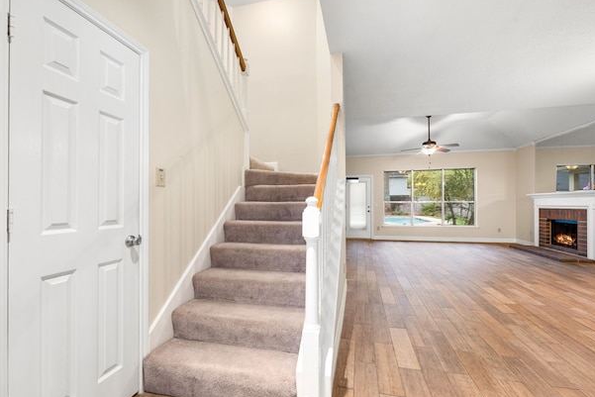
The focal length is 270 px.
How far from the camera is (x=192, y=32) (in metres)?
2.17

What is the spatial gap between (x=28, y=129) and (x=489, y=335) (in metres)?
3.39

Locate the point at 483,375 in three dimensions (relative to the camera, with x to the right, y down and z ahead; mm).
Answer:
(1256, 1195, 1831)

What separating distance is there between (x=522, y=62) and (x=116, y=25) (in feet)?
13.3

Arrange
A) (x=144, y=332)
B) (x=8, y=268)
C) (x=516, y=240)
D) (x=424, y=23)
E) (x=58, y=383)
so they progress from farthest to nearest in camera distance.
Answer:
(x=516, y=240) → (x=424, y=23) → (x=144, y=332) → (x=58, y=383) → (x=8, y=268)

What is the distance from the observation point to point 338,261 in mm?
2103

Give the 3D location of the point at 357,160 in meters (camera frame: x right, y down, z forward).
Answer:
(1.89, -1.18, 8.52)

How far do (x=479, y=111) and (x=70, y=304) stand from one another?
5918 mm

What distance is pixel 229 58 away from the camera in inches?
113

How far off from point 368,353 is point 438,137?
6799 millimetres

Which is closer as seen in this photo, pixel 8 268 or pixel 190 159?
pixel 8 268

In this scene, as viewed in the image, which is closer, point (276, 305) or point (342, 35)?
point (276, 305)

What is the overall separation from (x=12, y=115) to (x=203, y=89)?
1451mm

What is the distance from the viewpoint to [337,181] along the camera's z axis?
2.73 meters

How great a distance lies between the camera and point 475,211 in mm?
7750

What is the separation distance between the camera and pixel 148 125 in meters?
1.67

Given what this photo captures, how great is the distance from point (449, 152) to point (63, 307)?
878 centimetres

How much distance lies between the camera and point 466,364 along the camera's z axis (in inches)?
77.0

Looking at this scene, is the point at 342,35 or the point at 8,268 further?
the point at 342,35

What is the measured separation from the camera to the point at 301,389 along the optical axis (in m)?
1.35

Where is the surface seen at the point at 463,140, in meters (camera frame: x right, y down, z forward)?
(4.51, -1.59, 7.38)

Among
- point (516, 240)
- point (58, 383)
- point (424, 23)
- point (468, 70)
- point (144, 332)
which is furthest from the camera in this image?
point (516, 240)

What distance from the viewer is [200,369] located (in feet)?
4.98
